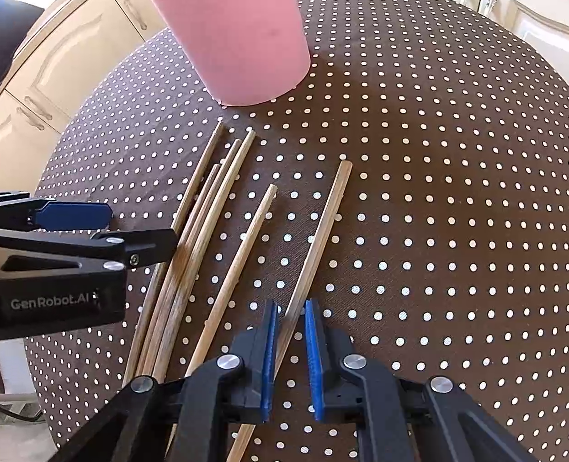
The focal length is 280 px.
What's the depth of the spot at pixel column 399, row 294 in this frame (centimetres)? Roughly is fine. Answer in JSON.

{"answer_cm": 11}

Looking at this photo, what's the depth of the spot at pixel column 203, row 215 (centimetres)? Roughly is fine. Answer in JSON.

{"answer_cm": 14}

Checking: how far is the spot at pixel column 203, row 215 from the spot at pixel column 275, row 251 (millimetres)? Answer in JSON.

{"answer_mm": 42}

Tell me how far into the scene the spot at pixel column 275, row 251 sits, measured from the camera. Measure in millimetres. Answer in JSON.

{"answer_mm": 125}

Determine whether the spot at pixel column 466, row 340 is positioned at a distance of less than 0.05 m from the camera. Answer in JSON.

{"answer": false}

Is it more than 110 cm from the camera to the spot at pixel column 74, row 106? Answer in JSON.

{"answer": false}

